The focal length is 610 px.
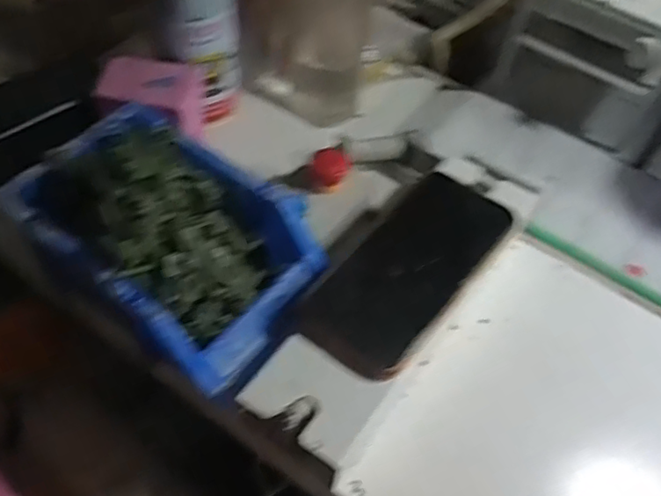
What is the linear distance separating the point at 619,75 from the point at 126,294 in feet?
1.348

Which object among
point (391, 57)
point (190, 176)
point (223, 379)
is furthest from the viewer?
point (391, 57)

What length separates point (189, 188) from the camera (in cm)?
38.2

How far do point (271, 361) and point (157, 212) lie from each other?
10.9 centimetres

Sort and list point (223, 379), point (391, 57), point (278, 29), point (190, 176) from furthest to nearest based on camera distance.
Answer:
point (391, 57) > point (278, 29) > point (190, 176) > point (223, 379)

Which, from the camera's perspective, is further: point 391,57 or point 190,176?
point 391,57

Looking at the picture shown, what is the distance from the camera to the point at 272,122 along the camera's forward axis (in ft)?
1.857

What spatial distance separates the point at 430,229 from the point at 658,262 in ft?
0.650

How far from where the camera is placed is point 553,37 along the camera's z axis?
538 mm

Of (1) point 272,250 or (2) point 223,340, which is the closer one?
(2) point 223,340

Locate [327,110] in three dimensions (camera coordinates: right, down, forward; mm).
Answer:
(-4, -120, 587)

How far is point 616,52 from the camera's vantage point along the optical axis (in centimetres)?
49.9

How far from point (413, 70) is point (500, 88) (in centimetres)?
8.9

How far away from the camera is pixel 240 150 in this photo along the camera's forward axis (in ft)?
1.811

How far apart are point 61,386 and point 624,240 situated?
46.1 cm

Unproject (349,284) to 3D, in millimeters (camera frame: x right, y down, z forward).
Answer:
(11, 25, 379)

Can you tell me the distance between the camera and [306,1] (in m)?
0.523

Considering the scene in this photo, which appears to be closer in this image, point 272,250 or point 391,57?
point 272,250

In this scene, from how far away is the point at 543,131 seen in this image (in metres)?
0.554

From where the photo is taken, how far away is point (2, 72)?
56.3 cm

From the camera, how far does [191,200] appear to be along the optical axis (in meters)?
0.381

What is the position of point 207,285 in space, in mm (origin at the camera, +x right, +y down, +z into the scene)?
(-75, 24, 363)

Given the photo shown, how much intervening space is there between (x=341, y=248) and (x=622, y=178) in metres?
0.265
